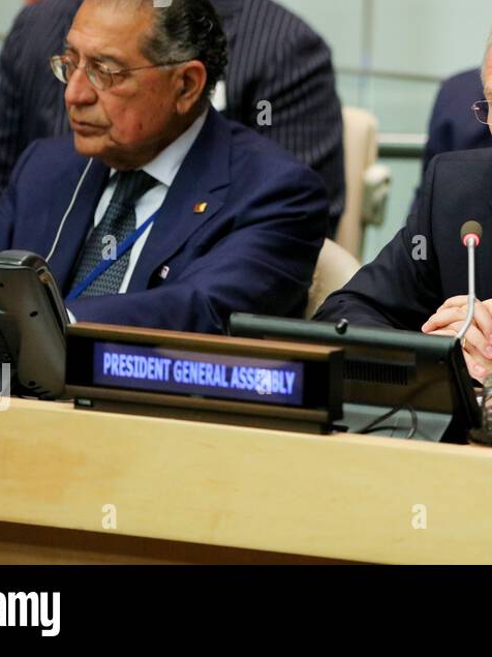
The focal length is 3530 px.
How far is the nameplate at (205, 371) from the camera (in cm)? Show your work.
Edges: (65, 359), (342, 390)
Physical size across the view ≈ 31.6 cm
Apparent size = √((342 − 65)² + (390 − 359)²) = 279 px
Distance = focal length × physical size ÷ apparent size = 3530 × 31.6 ÷ 279 = 399.8 cm
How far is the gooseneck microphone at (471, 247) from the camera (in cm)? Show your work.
Edges: (471, 220), (465, 338)
Physical size across the view ≈ 14.9 cm
Apparent size = √((471 − 465)² + (338 − 220)²) = 118 px
Distance = focal length × physical size ÷ apparent size = 3530 × 14.9 ÷ 118 = 445.7 cm
